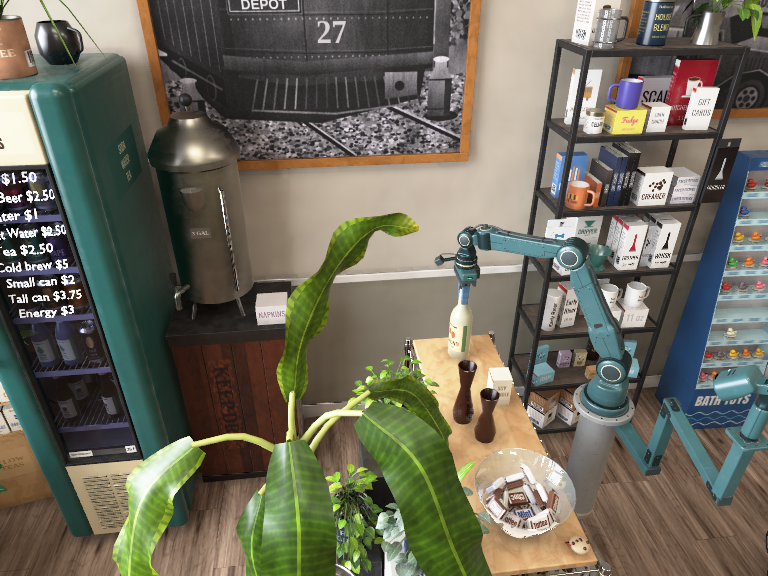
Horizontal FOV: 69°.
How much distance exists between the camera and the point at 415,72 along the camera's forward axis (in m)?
2.098

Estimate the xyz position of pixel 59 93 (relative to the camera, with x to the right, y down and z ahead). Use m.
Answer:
(-0.830, -0.498, 1.432)

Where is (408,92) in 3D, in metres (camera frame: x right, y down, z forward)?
(0.093, -0.745, 2.133)

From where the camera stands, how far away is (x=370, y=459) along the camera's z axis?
1.445m

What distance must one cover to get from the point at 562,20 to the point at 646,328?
1354 millimetres

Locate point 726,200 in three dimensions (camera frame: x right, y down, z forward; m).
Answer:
(1.496, -0.382, 2.445)

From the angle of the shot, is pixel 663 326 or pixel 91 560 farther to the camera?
pixel 663 326

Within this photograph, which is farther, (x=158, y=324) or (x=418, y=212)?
(x=418, y=212)

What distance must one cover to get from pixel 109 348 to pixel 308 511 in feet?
4.574

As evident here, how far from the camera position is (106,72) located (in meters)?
1.737

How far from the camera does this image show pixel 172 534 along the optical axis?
2.350 metres

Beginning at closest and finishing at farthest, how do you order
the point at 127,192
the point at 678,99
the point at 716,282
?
the point at 127,192 < the point at 678,99 < the point at 716,282

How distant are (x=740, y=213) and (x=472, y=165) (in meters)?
1.184

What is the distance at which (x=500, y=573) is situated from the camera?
4.174 ft

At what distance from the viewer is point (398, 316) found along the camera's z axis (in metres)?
2.683

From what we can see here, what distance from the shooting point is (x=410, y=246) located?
249.6cm

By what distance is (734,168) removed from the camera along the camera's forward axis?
2.387 metres

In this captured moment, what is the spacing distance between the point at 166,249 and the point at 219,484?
3.625ft

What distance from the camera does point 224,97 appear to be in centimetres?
205.9

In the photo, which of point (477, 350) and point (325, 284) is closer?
point (325, 284)

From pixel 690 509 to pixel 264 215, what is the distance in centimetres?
224.7

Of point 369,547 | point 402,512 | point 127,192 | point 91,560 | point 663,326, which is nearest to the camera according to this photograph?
point 402,512

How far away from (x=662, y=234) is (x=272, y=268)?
1643 mm
